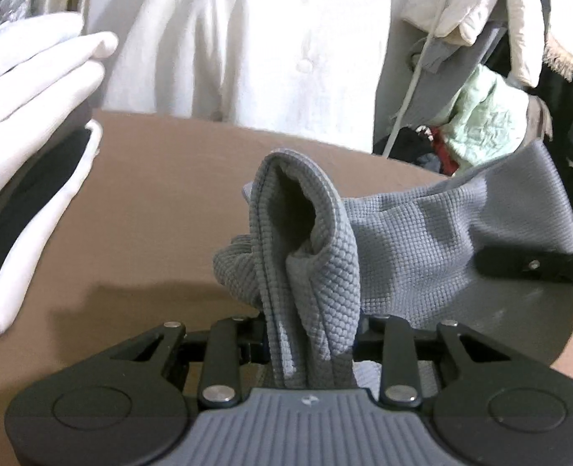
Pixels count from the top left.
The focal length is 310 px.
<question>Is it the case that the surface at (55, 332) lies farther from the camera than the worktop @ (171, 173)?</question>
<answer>No</answer>
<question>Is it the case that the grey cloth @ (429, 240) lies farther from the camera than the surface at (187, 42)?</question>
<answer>No</answer>
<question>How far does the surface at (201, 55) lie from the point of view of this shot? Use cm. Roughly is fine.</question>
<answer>71 cm</answer>
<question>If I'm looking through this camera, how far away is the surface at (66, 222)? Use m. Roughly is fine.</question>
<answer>0.31 m</answer>
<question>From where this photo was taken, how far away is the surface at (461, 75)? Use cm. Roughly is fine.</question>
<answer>81 cm</answer>
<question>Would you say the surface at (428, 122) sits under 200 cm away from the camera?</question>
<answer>Yes</answer>
